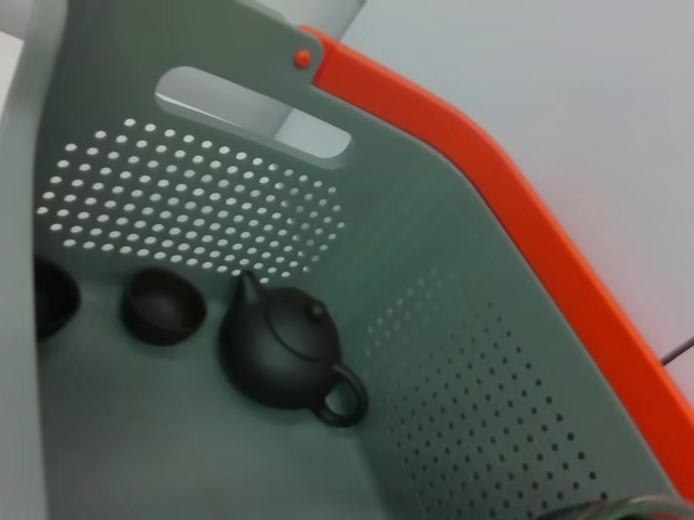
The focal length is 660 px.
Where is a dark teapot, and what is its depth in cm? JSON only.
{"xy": [284, 355], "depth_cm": 36.3}
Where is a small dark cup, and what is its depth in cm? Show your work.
Pixel: (164, 307)
Edge pixels: (124, 288), (197, 328)
Apparent size = sqrt((197 - 124)^2 + (328 - 288)^2) = 83 px
Real size: about 4.5 cm
Depth = focal length * real size / apparent size = 660 * 4.5 / 83 = 35.8 cm
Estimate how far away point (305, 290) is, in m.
0.434
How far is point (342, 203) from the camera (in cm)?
38.1
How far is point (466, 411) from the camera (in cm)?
35.9
